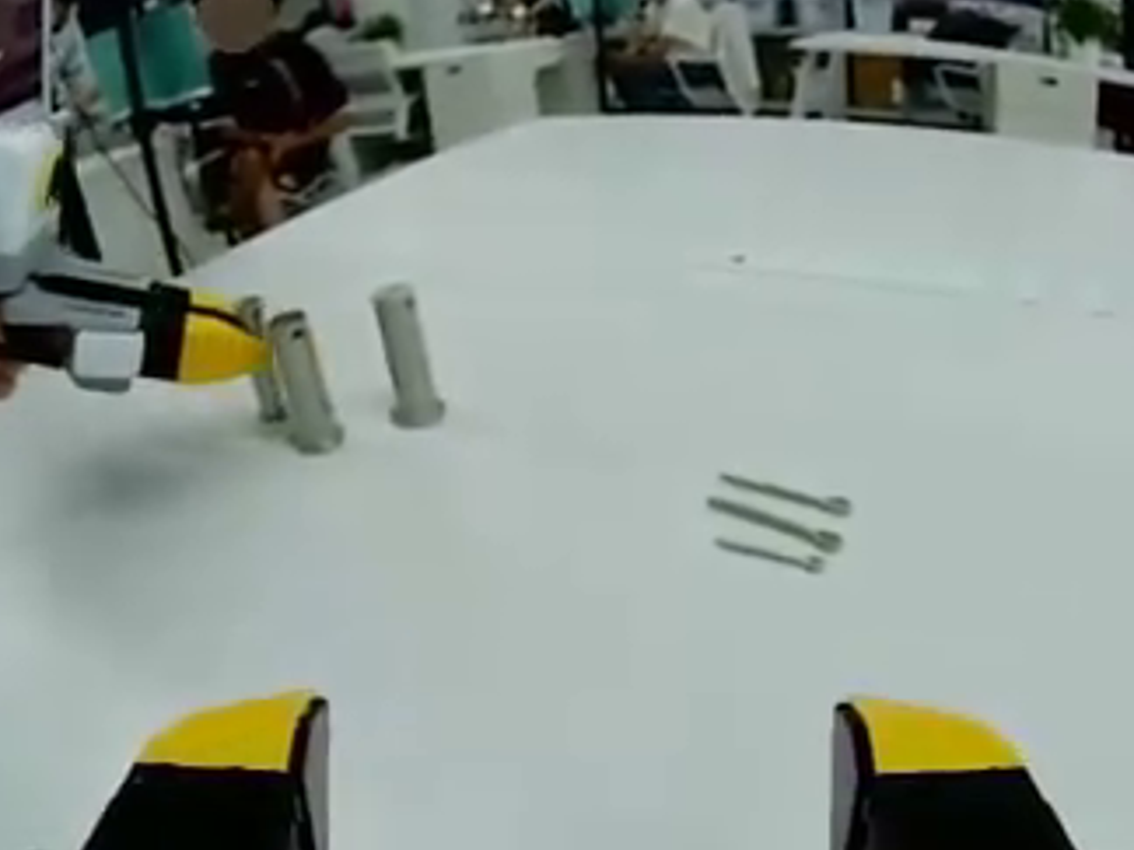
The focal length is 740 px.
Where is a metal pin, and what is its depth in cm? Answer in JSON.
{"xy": [400, 309], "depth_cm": 32.4}
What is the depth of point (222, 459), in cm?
33.8
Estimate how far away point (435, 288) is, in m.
0.504
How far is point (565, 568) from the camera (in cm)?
25.1
